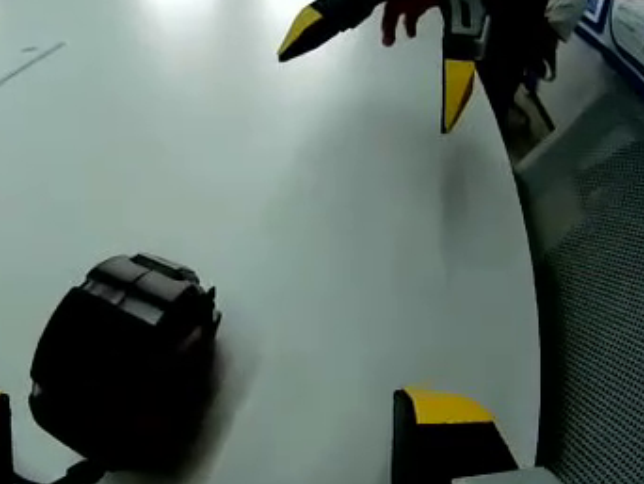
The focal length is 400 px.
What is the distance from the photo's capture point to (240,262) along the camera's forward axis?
24.3 centimetres

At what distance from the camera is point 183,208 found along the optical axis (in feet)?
0.859

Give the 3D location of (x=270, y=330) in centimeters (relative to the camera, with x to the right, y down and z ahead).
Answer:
(-2.7, 4.9, 21.8)

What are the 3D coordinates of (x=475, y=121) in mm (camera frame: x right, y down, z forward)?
(186, -133, 431)

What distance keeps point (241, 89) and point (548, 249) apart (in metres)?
0.344

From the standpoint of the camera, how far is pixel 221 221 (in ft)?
0.857

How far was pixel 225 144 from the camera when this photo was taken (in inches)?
12.38

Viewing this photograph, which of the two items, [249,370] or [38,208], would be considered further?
[38,208]

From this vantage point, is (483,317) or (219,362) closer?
(219,362)

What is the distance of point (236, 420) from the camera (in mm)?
181

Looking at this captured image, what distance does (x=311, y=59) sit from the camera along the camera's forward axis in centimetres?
45.6

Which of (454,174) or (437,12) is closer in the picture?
(454,174)

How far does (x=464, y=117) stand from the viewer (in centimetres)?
43.1

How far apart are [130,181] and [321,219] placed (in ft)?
0.466

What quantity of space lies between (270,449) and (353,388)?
54mm

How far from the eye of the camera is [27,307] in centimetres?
18.5

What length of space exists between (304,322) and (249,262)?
5.2 cm

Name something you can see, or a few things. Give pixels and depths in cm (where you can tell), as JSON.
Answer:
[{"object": "mesh chair", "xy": [639, 347]}, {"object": "tape measure", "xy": [125, 362], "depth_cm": 11.5}]
